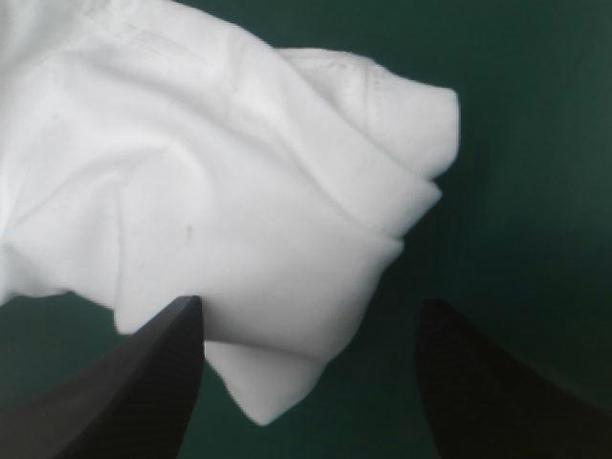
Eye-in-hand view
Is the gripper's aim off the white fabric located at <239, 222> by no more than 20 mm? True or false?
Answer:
False.
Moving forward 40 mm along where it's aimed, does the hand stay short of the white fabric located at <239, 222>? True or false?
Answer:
False.
